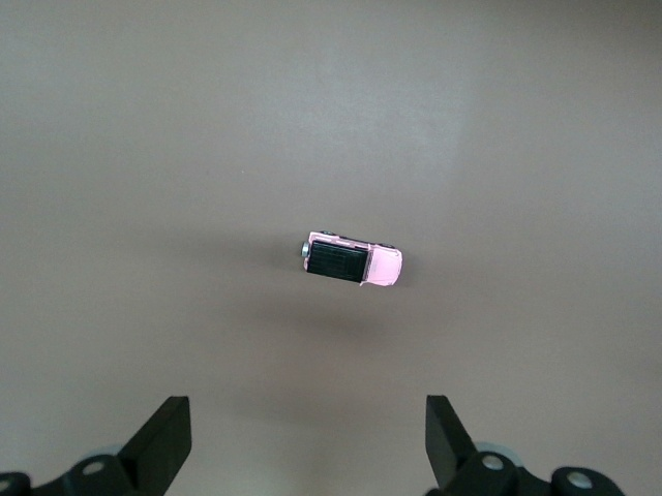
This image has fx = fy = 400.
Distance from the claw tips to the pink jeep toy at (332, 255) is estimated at 33.7 centimetres.
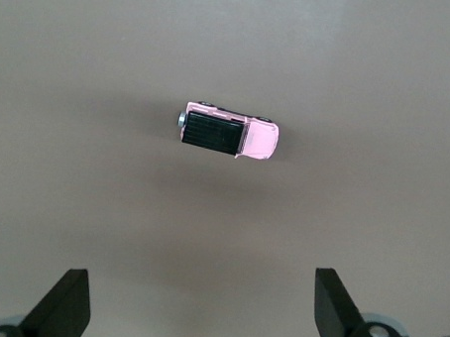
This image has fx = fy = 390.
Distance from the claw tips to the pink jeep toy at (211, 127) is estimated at 31.7 centimetres.
